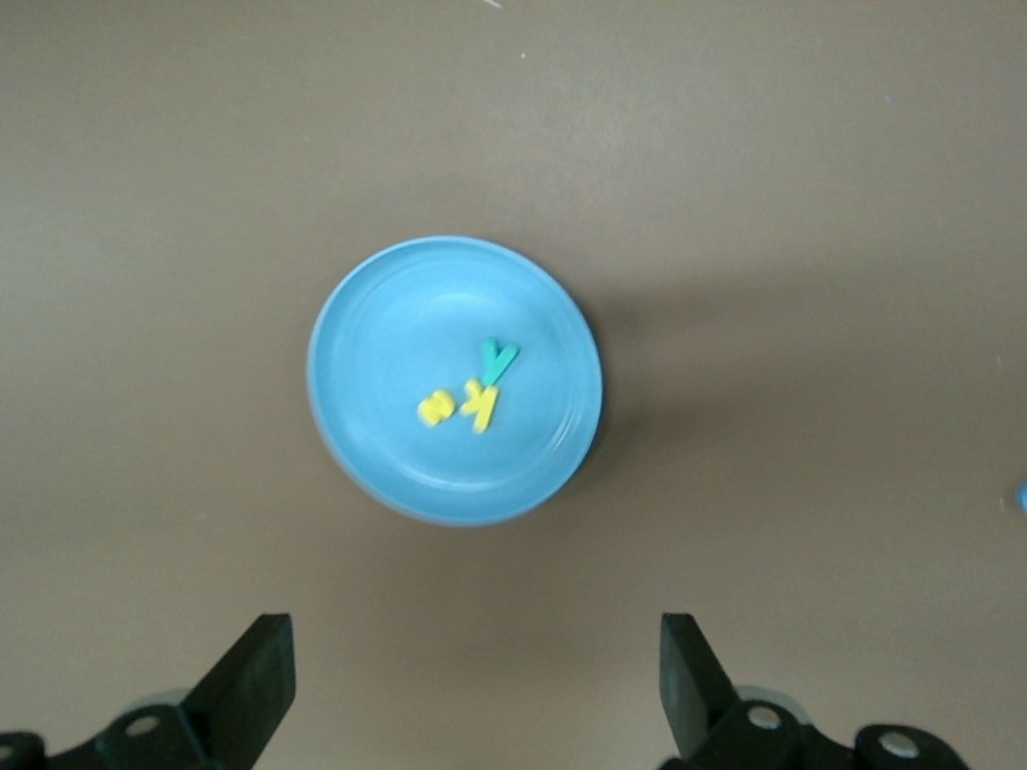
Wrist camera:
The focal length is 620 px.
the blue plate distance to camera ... 42.2 centimeters
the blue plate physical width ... 19.7 centimeters
